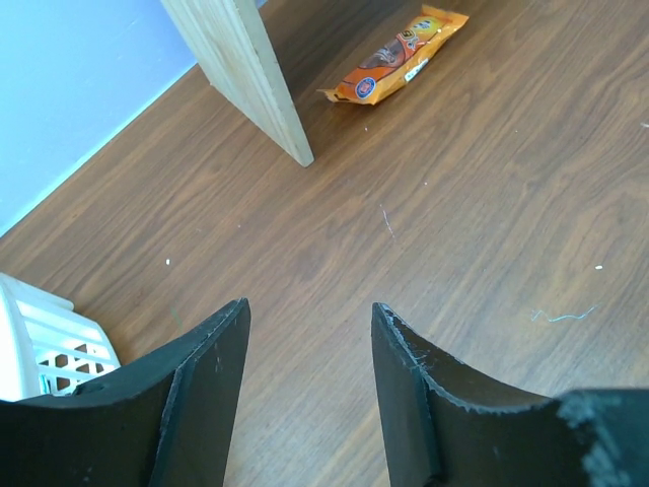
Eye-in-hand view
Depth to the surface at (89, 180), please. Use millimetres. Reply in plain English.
From the viewpoint of this photo, the surface at (89, 180) is 499 millimetres away.
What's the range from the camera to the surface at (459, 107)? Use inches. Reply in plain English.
In this image, the depth of the surface at (459, 107) is roughly 17.3 inches.
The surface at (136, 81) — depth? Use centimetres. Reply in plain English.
From the lens, the surface at (136, 81) is about 50.4 centimetres away.
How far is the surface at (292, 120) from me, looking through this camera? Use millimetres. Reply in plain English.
The surface at (292, 120) has a depth from the camera of 376 millimetres.
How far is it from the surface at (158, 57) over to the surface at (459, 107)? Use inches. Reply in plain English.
Between the surface at (158, 57) and the surface at (459, 107), the distance is 15.1 inches.
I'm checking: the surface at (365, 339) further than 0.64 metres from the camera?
No
